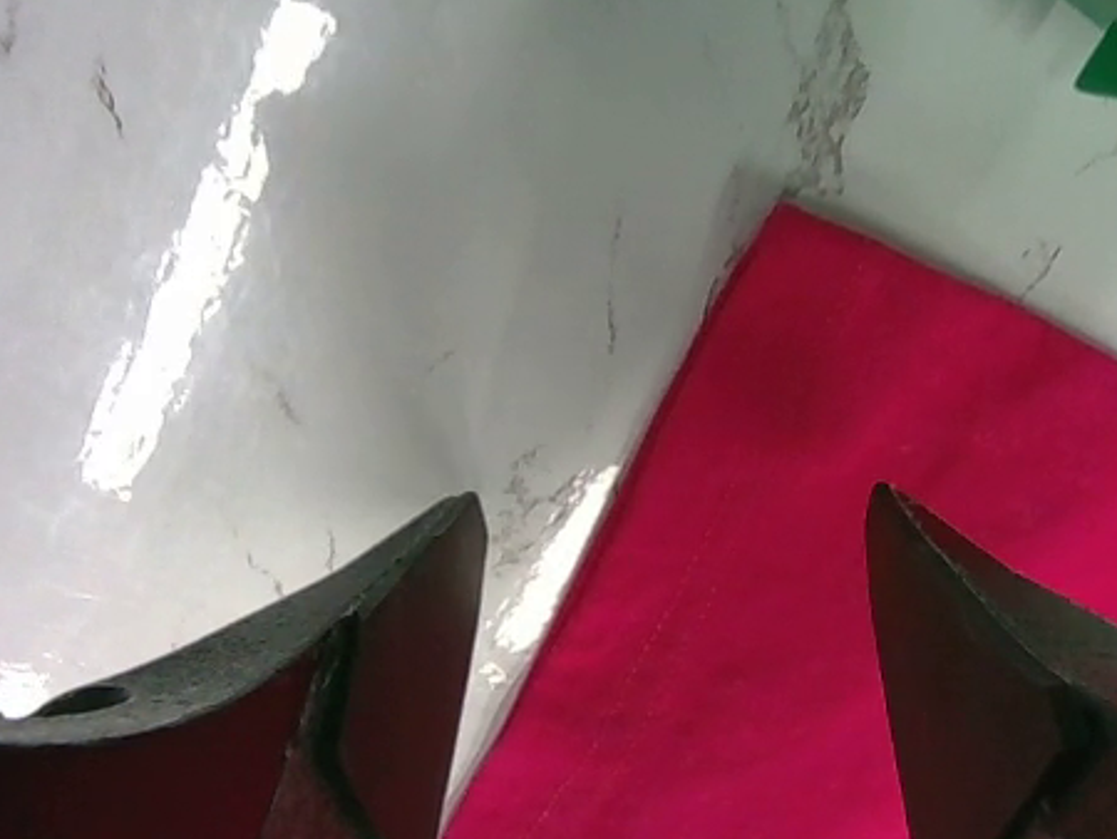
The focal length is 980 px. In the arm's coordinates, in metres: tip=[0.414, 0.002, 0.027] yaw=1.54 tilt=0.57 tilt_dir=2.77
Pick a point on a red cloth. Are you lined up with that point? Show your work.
Red cloth: pixel (681, 817)
Spot straight below the gripper: (655, 486)
Offset right in the image ≈ 0.005 m
Offset up in the image ≈ -0.073 m
Image right, in the arm's axes = (cos(yaw), sin(yaw)) = (cos(1.54), sin(1.54)) = (0.031, 1.000)
Image up, in the arm's axes = (-sin(yaw), cos(yaw)) = (-1.000, 0.031)
Move = offset right × image right + offset up × image up = 0.005 × (0.031, 1.000) + (-0.073) × (-1.000, 0.031) = (0.073, 0.003) m
Target = tip + move = (0.414, 0.002) + (0.073, 0.003) = (0.487, 0.005) m
Length of the move = √(0.073² + 0.003²) = 0.073 m
Lined up (within 0.02 m)? 0.073 ≥ 0.02, so no
